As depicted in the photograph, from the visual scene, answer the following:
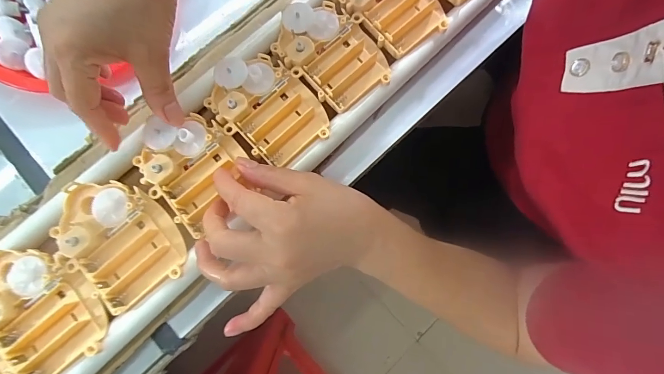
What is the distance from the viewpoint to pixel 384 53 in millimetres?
316

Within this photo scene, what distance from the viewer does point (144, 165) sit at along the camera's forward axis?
27.8 cm

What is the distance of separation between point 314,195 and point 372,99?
0.350ft

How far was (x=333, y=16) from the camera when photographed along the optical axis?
308 mm

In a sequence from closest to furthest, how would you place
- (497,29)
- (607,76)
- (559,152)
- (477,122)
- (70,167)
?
(607,76) < (559,152) < (70,167) < (497,29) < (477,122)

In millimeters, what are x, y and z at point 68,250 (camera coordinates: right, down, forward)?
(-188, 45, 257)

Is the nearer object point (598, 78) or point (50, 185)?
point (598, 78)

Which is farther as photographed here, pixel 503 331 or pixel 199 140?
pixel 503 331

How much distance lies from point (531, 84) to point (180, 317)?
35.3 cm

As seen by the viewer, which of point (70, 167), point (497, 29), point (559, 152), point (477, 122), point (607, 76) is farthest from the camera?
point (477, 122)

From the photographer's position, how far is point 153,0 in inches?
8.46

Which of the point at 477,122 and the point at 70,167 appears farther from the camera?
the point at 477,122

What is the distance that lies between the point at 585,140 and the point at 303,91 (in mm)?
215

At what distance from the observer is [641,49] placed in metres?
0.212

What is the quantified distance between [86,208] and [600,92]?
1.270 feet

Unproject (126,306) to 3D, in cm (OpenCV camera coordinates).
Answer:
(-14.9, 8.6, 26.0)

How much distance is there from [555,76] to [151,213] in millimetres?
331

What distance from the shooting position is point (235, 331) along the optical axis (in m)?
0.254

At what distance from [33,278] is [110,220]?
0.211ft

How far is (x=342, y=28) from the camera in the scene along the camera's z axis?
305 millimetres

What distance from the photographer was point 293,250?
0.232 metres

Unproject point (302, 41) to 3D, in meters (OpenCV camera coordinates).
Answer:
(-0.024, -0.118, 0.293)

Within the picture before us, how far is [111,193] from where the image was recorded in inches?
10.78
